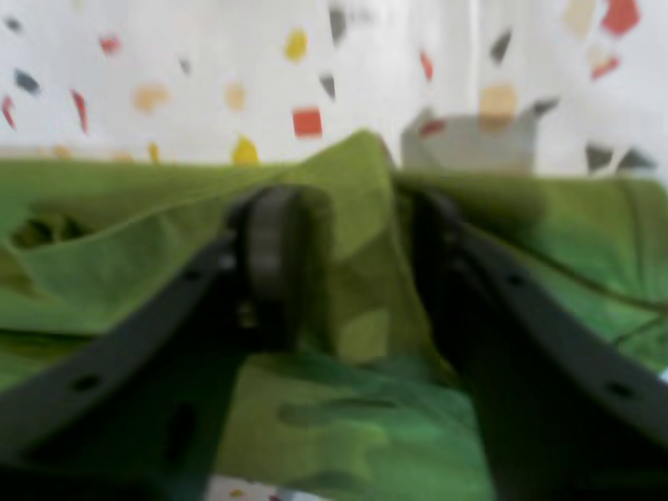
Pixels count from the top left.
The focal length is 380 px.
What distance is there between the point at 425,211 and the point at 196,28? (in centimeters) Round it. Answer in JSON.
Answer:
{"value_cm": 9}
Camera distance of the point at 403,146? (in centimeters) Round it. Answer in JSON.
Answer:
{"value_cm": 11}
Please tell me the depth of the point at 360,131 as seen from the camera. (in centimeters) Round it. Answer in JSON.
Answer:
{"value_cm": 12}
distance camera the point at 90,183
(in centimeters) Round it. Answer in JSON.
Answer:
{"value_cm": 13}
So which is further, the point at 616,45 or the point at 196,28? Answer in JSON.
Answer:
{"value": "point at 196,28"}
Kindly provide the distance between the point at 616,45 and the point at 90,183. (in centimeters) Round it. Answer in JSON.
Answer:
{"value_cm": 16}
